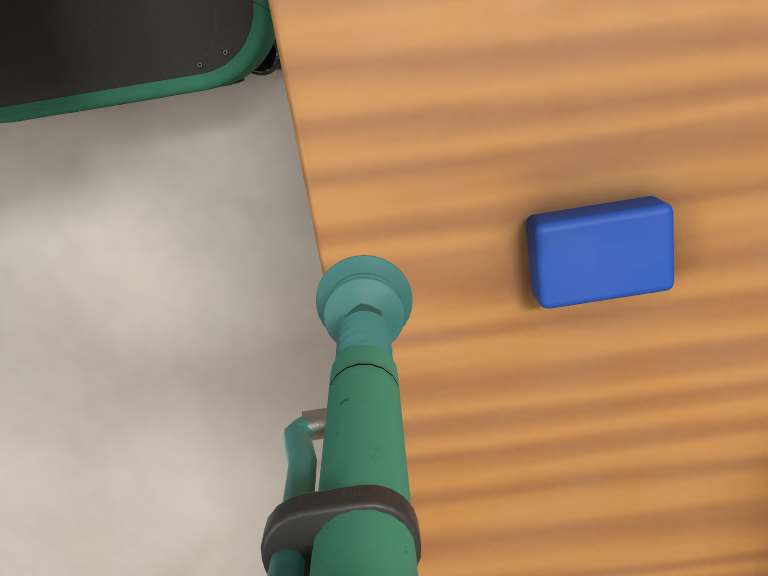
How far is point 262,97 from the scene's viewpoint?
3.873 feet

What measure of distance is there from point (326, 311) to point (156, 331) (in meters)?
1.188

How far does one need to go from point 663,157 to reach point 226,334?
44.36 inches

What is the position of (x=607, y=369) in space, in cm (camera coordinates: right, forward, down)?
(11.0, 33.5, 4.0)

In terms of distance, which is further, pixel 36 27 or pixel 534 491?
pixel 36 27

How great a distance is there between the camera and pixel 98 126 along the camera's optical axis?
119.0 centimetres

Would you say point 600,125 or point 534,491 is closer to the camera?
point 600,125

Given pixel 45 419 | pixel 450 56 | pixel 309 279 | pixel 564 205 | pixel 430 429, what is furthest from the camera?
pixel 45 419

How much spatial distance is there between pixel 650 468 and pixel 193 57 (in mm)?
791

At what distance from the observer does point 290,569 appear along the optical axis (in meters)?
0.113

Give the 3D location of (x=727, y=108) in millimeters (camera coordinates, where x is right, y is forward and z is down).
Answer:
(148, 293, -78)

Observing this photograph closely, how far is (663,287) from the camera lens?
11.70 inches

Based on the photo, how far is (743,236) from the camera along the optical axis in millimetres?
313

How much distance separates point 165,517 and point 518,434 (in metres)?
1.319

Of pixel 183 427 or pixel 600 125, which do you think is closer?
pixel 600 125

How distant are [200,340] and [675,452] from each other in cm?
110.6

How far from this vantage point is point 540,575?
377mm

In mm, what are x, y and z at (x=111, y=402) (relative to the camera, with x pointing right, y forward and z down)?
(-551, 1373, 232)

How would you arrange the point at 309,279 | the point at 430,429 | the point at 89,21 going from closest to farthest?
the point at 430,429 → the point at 89,21 → the point at 309,279

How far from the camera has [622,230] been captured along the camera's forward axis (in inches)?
11.33

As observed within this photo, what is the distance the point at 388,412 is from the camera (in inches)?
5.83

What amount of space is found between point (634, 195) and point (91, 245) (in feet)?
3.808

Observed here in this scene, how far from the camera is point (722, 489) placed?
1.183 ft
